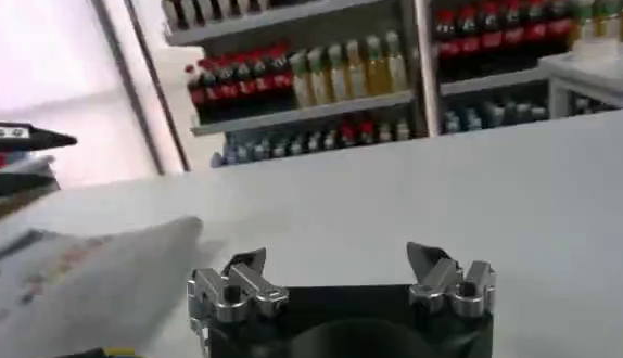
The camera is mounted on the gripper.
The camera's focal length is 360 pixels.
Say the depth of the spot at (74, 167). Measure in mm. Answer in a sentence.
The spot at (74, 167) has a depth from the camera of 2467 mm.
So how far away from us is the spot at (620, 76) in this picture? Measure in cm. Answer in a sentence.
From the lens, the spot at (620, 76) is about 71.0 cm away.
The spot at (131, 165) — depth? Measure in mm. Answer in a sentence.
In camera coordinates, the spot at (131, 165) has a depth of 2386 mm.
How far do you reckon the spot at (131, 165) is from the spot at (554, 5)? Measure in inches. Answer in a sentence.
From the spot at (131, 165) to the spot at (554, 5) it is 93.5 in.
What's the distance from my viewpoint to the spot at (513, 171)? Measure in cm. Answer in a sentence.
The z-distance from the camera to the spot at (513, 171) is 42.7 cm.
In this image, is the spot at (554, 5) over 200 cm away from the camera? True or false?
False.
